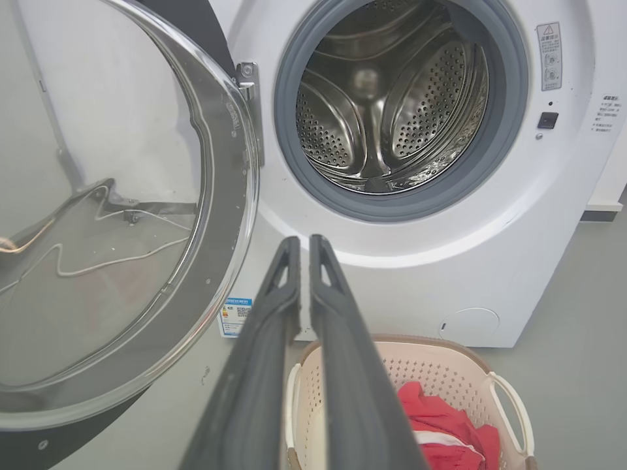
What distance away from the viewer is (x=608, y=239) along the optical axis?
3.418 ft

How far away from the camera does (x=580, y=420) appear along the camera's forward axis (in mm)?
568

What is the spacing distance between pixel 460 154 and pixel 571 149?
14.5 cm

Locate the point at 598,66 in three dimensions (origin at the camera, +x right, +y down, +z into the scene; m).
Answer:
(0.352, -0.208, 0.376)

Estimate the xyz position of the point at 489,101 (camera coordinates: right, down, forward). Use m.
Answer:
(0.246, -0.187, 0.442)

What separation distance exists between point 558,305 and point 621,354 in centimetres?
16.0

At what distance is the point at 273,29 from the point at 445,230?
393mm

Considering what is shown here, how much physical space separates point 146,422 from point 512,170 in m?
0.745

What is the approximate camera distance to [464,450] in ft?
1.351

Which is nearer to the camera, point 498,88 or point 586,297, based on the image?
point 498,88

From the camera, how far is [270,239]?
529mm

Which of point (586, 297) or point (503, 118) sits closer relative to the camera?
point (503, 118)

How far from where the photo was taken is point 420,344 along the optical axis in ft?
1.766

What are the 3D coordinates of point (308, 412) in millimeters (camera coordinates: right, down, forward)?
(-9, 295, 538)

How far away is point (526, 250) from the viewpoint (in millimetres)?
531

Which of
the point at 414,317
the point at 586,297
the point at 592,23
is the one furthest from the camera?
the point at 586,297

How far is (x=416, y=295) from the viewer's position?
0.594 m

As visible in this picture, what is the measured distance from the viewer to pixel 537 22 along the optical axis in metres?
0.372

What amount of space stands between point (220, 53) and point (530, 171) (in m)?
0.457

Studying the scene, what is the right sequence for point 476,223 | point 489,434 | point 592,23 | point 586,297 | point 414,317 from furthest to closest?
point 586,297 → point 414,317 → point 476,223 → point 489,434 → point 592,23

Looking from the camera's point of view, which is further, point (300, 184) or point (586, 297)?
point (586, 297)

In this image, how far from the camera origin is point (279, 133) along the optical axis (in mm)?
460

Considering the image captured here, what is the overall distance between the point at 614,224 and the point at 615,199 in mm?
90
